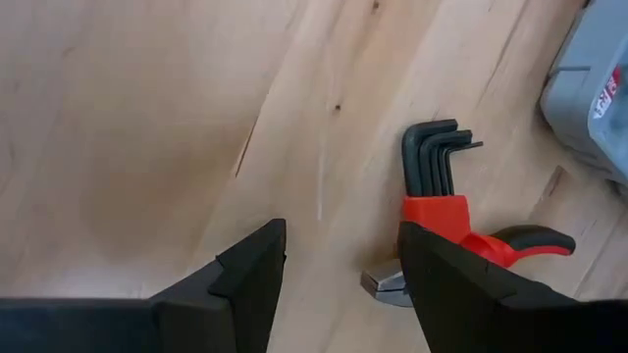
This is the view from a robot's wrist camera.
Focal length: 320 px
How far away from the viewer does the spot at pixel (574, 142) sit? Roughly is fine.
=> 6 inches
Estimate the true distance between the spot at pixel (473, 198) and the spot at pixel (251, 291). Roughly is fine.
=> 5 inches
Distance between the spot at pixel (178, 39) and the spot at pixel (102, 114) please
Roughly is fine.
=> 1 inch
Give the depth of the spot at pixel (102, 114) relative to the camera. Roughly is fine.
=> 3 inches
